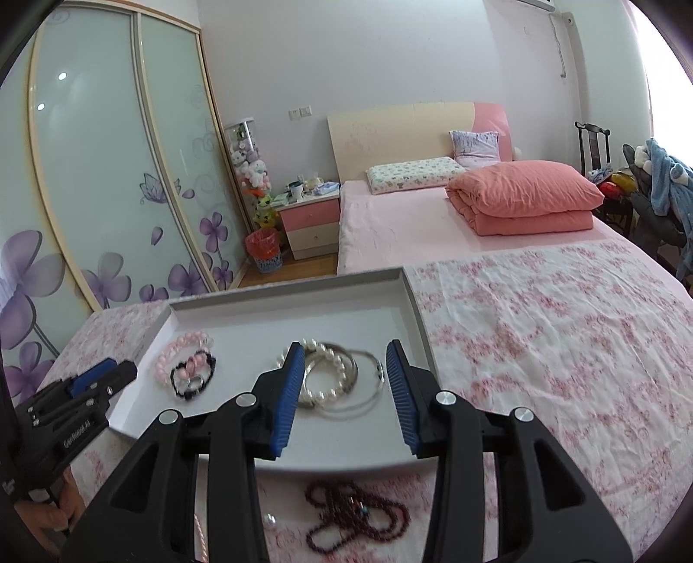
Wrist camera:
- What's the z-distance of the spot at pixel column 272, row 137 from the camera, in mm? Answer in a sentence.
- The estimated depth of the spot at pixel column 272, row 137 from the camera is 1876 mm.
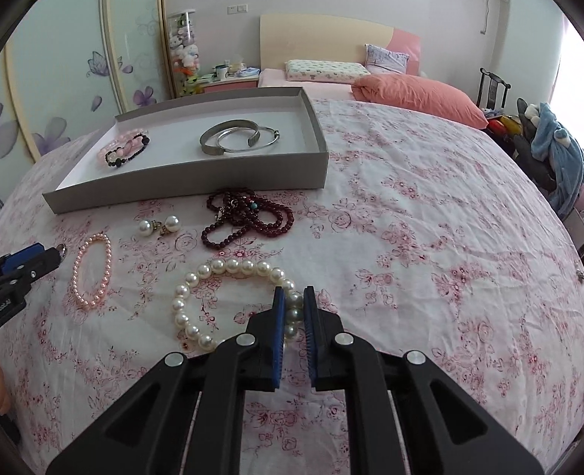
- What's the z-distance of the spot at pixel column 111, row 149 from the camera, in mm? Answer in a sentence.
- The estimated depth of the spot at pixel column 111, row 149 from the camera is 249 mm.
